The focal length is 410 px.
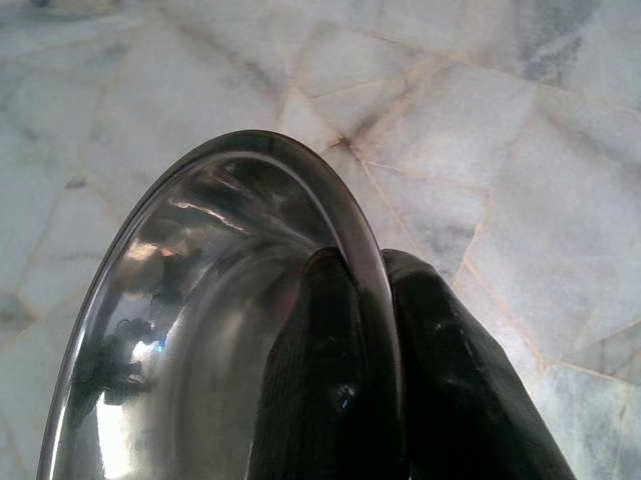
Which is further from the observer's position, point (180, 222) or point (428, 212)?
point (428, 212)

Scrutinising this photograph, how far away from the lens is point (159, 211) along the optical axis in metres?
0.18

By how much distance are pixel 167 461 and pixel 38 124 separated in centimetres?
81.8

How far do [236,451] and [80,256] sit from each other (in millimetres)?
649

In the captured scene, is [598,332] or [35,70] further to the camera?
[35,70]

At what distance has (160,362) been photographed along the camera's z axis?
0.18m

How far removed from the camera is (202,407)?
17.5 centimetres

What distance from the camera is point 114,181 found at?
729 millimetres

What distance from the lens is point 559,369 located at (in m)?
0.63

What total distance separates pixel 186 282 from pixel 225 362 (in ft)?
0.14

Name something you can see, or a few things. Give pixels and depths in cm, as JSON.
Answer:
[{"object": "bowl", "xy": [200, 339], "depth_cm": 18.4}]

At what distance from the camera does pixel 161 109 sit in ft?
2.49

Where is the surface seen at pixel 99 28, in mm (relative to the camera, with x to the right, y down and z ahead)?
(-439, -413, 801)

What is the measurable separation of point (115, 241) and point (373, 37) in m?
0.72

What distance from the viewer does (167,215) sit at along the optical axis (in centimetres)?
17.8

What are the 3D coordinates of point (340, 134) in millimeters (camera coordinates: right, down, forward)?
(34, -180, 718)

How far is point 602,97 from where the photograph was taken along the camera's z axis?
0.74 m

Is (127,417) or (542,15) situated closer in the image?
(127,417)
